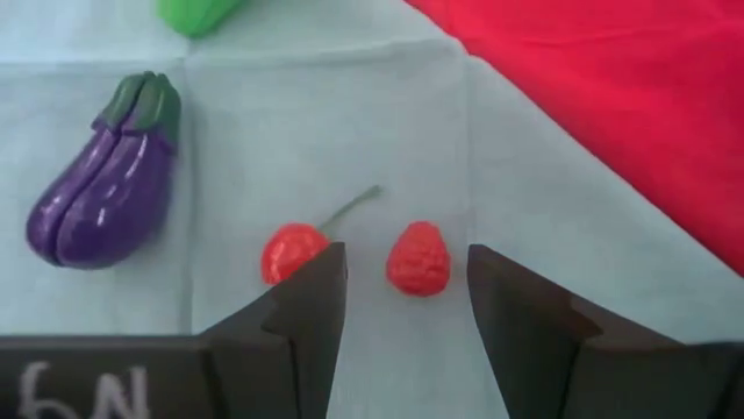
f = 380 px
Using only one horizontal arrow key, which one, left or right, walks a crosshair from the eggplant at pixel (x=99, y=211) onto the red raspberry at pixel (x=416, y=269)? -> Right
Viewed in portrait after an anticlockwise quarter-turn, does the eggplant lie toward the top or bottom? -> Bottom
